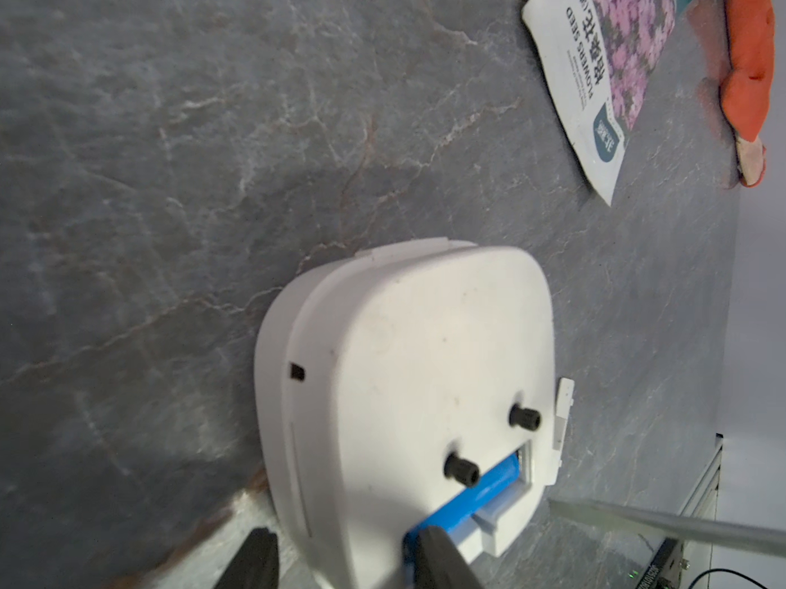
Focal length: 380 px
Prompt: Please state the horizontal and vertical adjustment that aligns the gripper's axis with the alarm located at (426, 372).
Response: right: 2.0 centimetres, then up: 4.0 centimetres

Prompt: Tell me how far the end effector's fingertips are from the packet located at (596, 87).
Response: ~23.1 centimetres

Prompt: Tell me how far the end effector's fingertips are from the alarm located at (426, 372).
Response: ~4.7 centimetres

